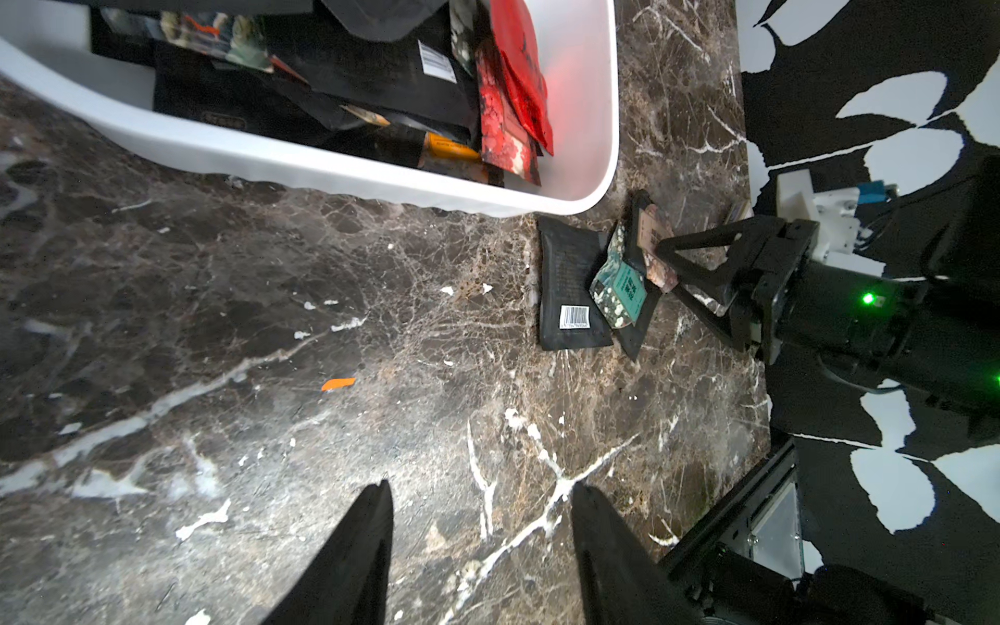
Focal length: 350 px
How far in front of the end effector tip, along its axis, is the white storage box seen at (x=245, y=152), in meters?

0.043 meters more.

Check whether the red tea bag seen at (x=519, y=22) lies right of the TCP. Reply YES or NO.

YES.

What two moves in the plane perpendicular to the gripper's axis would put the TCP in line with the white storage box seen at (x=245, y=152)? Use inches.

Shift 2.7 inches to the left and 3.1 inches up.

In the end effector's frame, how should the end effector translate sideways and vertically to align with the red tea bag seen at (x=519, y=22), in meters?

The sideways and vertical offset from the gripper's axis to the red tea bag seen at (x=519, y=22) is 0.014 meters to the right and 0.127 meters up.

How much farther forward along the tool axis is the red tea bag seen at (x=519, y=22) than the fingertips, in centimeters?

About 15.6 centimeters along the axis.

